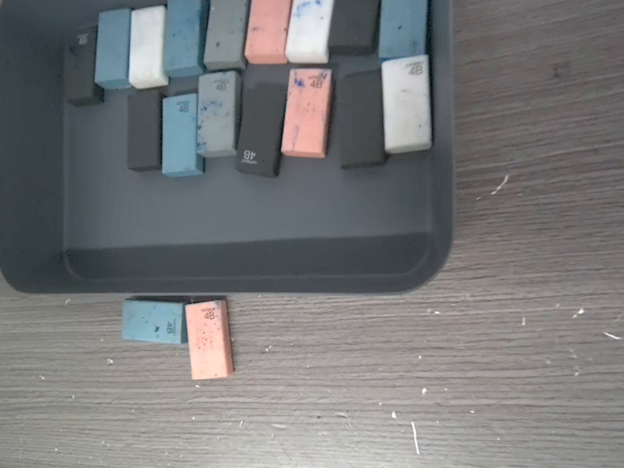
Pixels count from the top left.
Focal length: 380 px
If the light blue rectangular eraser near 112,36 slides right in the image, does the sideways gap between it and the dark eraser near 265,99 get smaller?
Yes.
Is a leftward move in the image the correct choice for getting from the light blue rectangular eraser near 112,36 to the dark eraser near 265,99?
No.
